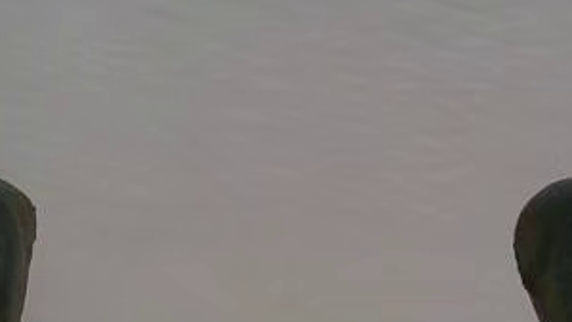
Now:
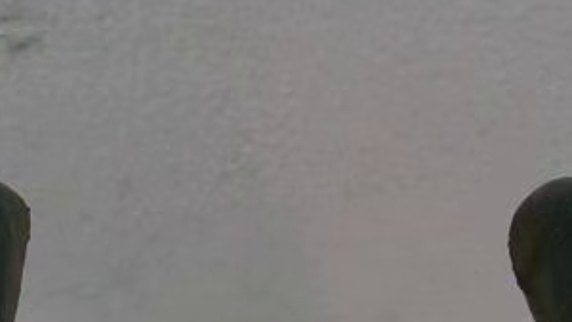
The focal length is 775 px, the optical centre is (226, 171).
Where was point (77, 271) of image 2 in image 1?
out of view
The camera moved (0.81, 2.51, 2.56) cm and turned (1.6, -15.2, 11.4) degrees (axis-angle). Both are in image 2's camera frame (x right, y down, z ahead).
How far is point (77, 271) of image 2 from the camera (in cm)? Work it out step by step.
Same point in image 1: out of view, so can't triangulate
Depth ≈ 23.8 cm
